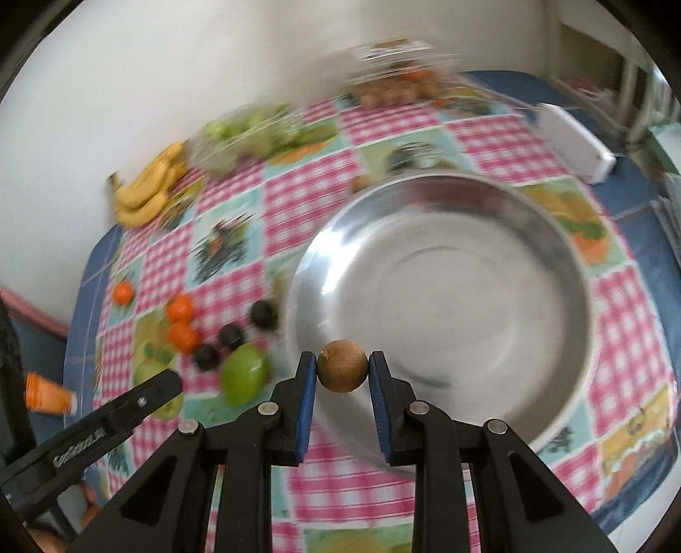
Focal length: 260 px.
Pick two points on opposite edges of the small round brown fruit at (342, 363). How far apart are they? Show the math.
True size ≈ 2.6 cm
Endpoints: (342, 340), (342, 394)
Apparent size = 394 − 340 = 54 px
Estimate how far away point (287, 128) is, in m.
0.303
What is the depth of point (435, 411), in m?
0.073
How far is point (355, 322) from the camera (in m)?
0.205
